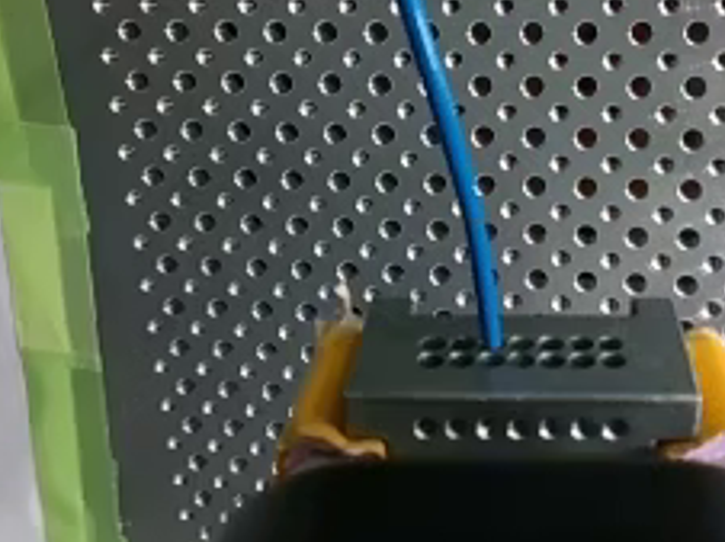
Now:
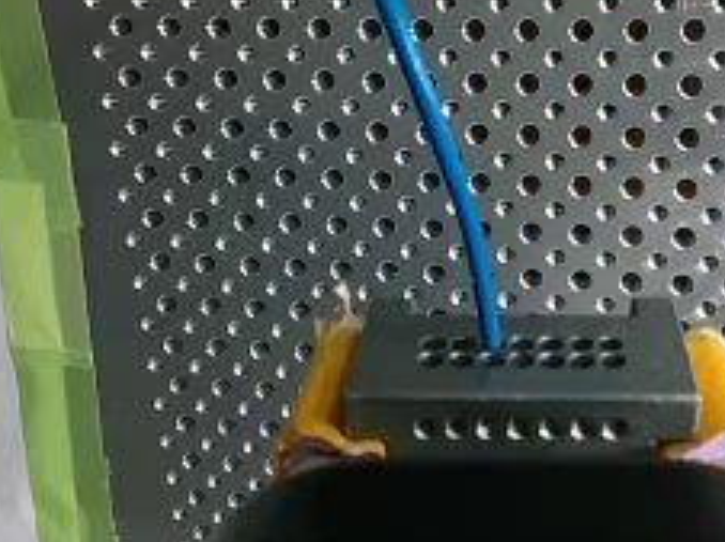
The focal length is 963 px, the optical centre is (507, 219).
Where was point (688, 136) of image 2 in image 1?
[692, 138]
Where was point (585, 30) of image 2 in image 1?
[589, 33]
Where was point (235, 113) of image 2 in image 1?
[242, 117]
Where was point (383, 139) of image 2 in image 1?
[389, 142]
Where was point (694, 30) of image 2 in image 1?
[698, 33]
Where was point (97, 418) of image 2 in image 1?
[105, 420]
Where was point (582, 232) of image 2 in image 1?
[587, 233]
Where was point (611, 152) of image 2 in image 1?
[615, 154]
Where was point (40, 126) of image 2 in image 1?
[48, 130]
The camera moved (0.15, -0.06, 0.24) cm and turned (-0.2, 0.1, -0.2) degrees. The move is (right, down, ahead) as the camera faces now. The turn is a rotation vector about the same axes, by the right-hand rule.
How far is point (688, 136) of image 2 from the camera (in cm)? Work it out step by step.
Match in image 1: (692, 138)
Lens distortion: small
Without the rotation = (692, 138) rotated by (0.2, -0.1, 0.2) degrees = (691, 135)
Disparity in x = 691 - 688 = 3 px, too small to triangulate
Estimated depth ≈ 36.6 cm
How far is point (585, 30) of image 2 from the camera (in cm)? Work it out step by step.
Match in image 1: (589, 33)
Lens distortion: small
Without the rotation = (589, 33) rotated by (0.2, -0.1, 0.2) degrees = (588, 30)
Disparity in x = 588 - 585 = 3 px, too small to triangulate
Estimated depth ≈ 35.8 cm
